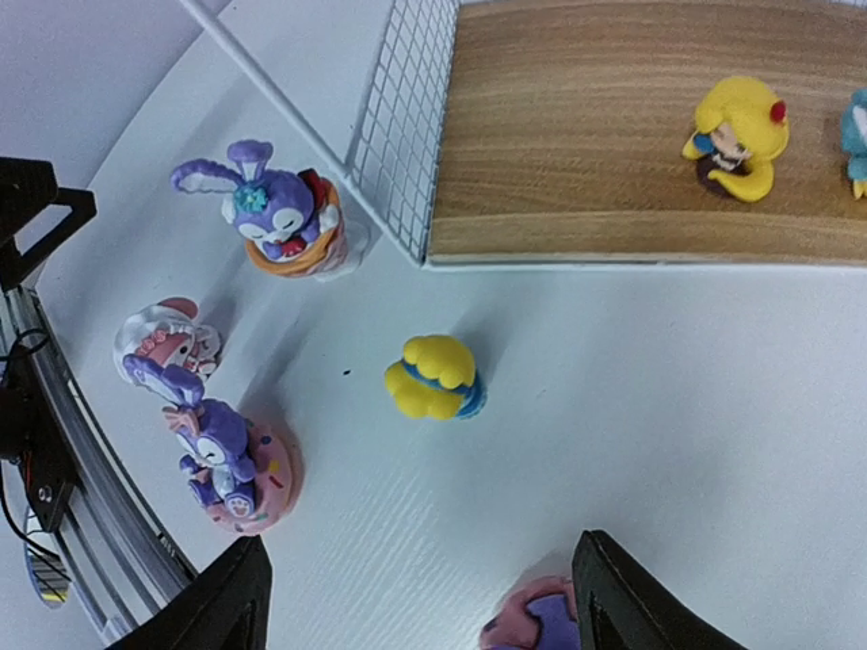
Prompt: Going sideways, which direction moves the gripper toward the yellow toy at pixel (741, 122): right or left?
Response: right

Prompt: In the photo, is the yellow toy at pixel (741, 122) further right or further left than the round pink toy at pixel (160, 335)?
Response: right

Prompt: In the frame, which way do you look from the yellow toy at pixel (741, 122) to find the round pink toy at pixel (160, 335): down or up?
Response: down

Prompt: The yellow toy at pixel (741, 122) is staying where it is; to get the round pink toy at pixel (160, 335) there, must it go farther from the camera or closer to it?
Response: closer

